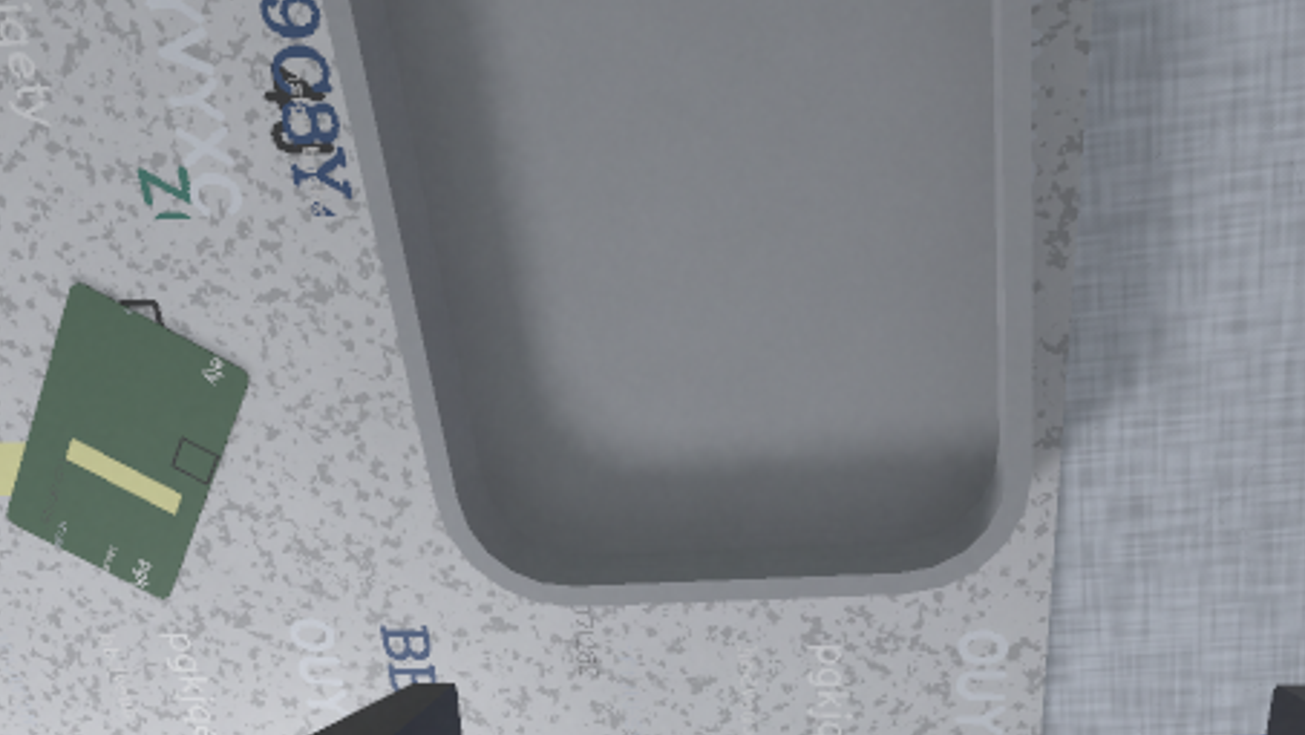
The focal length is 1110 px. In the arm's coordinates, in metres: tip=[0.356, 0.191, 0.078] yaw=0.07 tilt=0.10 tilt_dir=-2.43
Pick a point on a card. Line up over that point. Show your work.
Card: at (125, 442)
Where the gripper would land: (870, 358)
Offset right in the picture ≈ -0.218 m
Offset up in the picture ≈ -0.029 m
Picture right, in the arm's axes = (cos(yaw), sin(yaw)) = (cos(0.07), sin(0.07)) = (0.998, 0.070)
Picture up, in the arm's axes = (-sin(yaw), cos(yaw)) = (-0.070, 0.998)
Move = offset right · picture right + offset up · picture up = -0.218 · (0.998, 0.070) + (-0.029) · (-0.070, 0.998) = (-0.216, -0.044) m
Target = tip + move = (0.356, 0.191) + (-0.216, -0.044) = (0.140, 0.147) m
Length of the move = √((-0.216)² + (-0.044)²) = 0.220 m
Lined up to begin with (within 0.02 m)? 0.220 ≥ 0.02, so no
